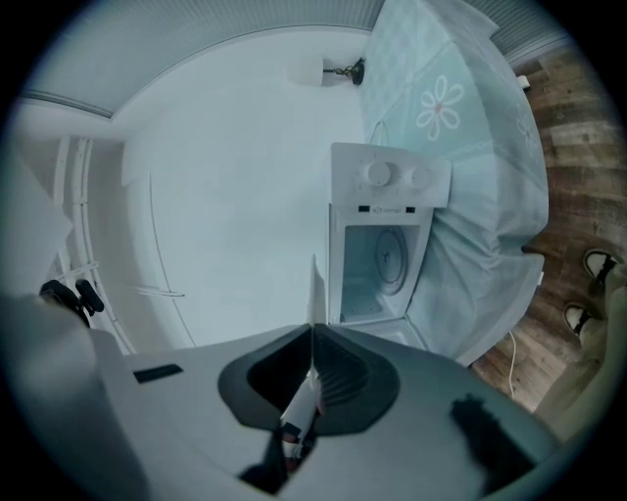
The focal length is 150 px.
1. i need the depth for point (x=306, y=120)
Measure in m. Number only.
0.600
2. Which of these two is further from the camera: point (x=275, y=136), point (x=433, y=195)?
point (x=275, y=136)
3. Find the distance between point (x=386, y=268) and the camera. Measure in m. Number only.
0.450
